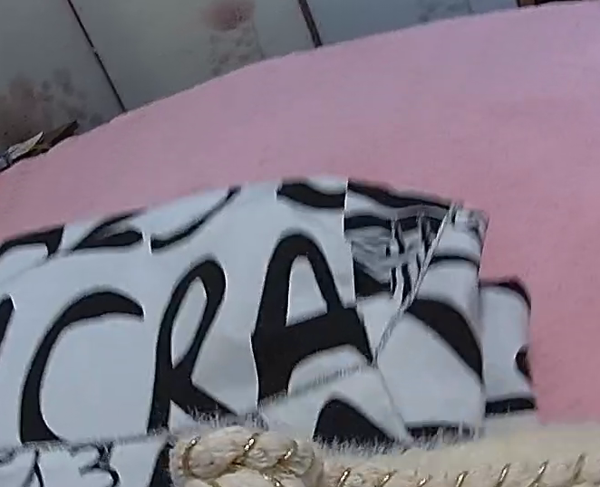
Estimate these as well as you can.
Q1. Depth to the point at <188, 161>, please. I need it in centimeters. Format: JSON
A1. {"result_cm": 76.9}

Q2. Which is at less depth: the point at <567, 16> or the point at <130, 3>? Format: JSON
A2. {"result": "point at <567, 16>"}

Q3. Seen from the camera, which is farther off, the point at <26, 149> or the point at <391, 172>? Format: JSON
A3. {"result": "point at <26, 149>"}

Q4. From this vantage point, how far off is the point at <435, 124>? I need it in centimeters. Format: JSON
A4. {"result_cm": 62.1}

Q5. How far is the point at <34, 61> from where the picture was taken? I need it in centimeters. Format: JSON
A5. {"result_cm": 177.4}

